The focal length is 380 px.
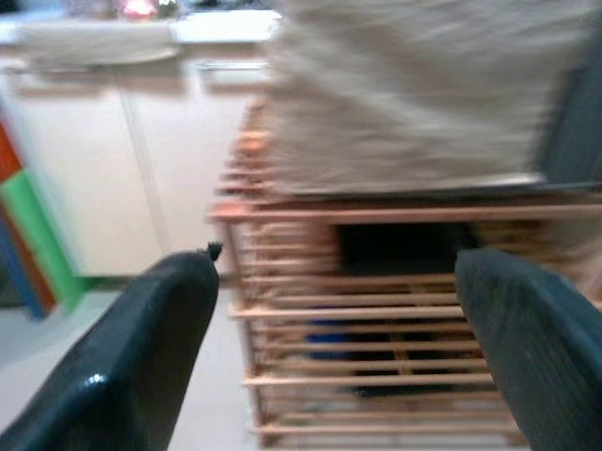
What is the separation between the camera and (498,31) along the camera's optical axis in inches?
14.23

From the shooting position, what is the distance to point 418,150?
0.431 meters

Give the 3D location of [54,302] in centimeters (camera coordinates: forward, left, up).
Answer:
(118.5, 77.3, -24.2)

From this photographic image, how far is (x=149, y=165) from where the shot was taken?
3.255ft

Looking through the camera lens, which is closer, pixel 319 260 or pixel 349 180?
pixel 349 180

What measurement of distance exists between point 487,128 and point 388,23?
0.161 meters

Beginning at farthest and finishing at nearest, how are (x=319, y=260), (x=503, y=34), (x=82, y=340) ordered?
(x=319, y=260)
(x=503, y=34)
(x=82, y=340)

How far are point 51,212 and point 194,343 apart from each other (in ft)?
3.926

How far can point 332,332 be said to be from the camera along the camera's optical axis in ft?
2.676

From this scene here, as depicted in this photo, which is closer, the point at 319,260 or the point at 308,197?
the point at 308,197

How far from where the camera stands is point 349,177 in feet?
1.482

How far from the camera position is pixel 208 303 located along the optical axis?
9.5 centimetres

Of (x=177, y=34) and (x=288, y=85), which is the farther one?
(x=177, y=34)

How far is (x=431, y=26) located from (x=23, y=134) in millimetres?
1016

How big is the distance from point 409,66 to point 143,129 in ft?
2.467

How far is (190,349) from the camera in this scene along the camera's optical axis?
0.276 ft

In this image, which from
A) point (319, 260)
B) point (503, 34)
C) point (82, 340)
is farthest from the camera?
point (319, 260)

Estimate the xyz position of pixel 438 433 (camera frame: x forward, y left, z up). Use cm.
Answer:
(85.0, -30.8, -47.0)

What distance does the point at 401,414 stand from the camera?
0.848m

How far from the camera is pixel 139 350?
0.062 m

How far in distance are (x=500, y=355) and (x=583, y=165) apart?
49.2 cm

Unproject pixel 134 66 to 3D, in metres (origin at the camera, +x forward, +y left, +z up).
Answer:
(0.862, 0.381, 0.361)

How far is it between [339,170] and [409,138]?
8.6 cm
